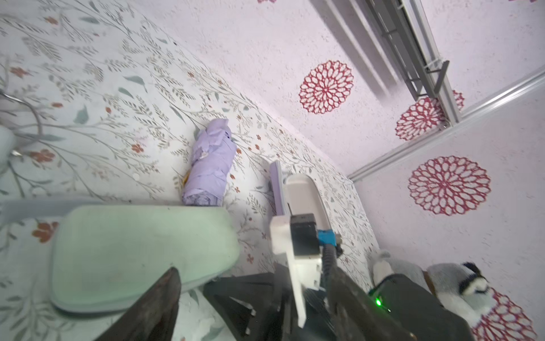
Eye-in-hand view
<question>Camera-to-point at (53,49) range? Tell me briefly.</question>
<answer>It's roughly 9.7 in from the lens.</answer>
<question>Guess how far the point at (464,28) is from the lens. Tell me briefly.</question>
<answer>Close to 19.1 in.</answer>
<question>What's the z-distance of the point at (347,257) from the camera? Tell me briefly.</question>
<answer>Depth: 18.8 in.</answer>
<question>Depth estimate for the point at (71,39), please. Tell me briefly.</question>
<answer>It's 10.6 in away.</answer>
